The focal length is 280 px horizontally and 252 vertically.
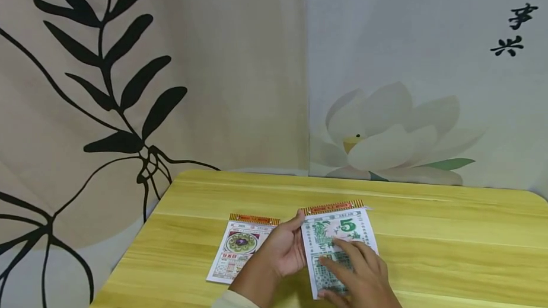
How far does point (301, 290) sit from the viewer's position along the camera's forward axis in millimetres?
554

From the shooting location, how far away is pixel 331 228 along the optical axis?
20.14 inches

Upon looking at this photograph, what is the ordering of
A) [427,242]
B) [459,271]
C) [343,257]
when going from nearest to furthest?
[343,257], [459,271], [427,242]

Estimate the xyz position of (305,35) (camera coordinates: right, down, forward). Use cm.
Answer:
(6.1, -25.3, 54.9)

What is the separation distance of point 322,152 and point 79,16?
0.598 m

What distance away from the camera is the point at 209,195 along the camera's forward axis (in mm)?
780

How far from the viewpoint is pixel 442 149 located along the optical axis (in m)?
0.698

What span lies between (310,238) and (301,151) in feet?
1.038

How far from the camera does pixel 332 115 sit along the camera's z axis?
68.0 centimetres

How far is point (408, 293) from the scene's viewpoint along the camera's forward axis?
1.740ft

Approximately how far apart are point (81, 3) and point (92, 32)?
5.1 centimetres

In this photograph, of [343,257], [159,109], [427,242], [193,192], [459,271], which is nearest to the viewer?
[343,257]

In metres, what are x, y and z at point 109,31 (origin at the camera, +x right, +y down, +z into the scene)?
(-0.309, -0.254, 0.537)

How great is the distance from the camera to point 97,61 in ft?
1.796

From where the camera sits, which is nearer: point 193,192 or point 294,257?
point 294,257

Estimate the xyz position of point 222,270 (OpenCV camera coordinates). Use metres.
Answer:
(-0.106, 0.267, 0.584)

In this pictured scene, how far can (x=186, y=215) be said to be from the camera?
72.6 cm

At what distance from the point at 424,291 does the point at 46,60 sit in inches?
30.28

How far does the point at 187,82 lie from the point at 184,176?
0.311 m

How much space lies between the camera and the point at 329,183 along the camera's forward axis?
2.674 feet

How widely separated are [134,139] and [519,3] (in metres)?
0.791

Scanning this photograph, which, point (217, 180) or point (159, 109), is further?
point (217, 180)

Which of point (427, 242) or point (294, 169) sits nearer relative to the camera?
point (427, 242)
